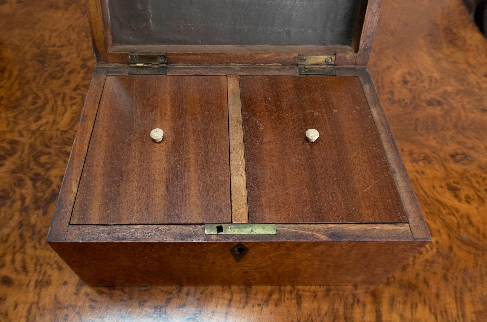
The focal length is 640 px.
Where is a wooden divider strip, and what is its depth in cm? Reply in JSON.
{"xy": [236, 152], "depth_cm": 47.7}
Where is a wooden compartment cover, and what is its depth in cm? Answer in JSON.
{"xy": [318, 163], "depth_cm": 47.5}
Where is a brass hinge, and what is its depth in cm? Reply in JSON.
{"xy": [316, 64], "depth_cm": 53.7}
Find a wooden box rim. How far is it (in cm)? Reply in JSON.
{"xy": [197, 229], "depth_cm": 44.3}
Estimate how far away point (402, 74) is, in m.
0.66
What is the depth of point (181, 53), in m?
0.53
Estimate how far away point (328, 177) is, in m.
0.47
